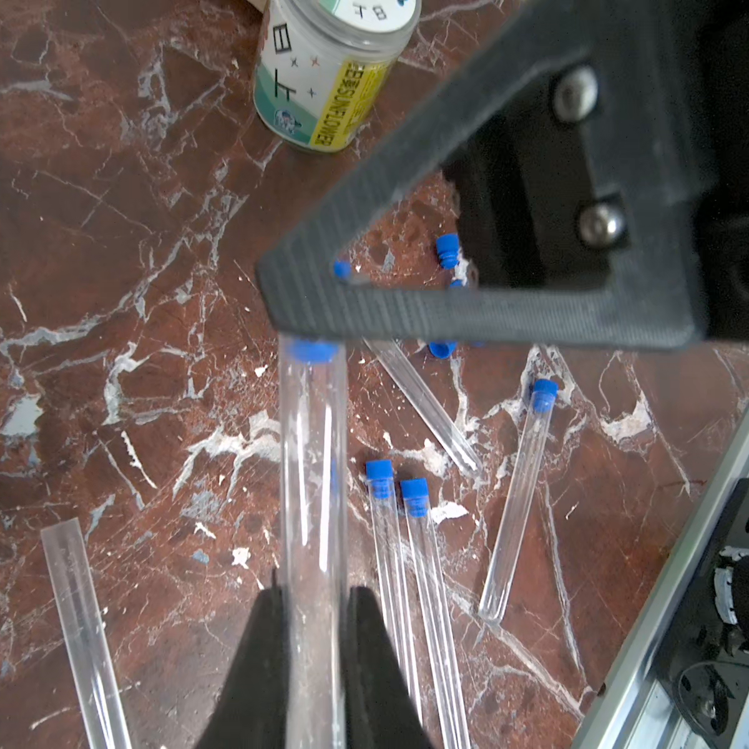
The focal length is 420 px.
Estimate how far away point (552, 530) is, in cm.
29.4
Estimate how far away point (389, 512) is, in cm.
25.3
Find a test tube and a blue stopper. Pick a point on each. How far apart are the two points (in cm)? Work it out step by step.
Test tube: pixel (530, 450), depth ≈ 29.9 cm
Blue stopper: pixel (542, 388), depth ≈ 30.3 cm
Difference in the image plane ≈ 4.3 cm
Depth difference = 30.3 − 29.9 = 0.4 cm
Straight-line distance = √(difference in the image plane² + depth difference²) = √(4.3² + 0.4²) = 4.3 cm
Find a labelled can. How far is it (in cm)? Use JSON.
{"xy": [330, 45], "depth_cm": 22.3}
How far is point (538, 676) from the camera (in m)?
0.264
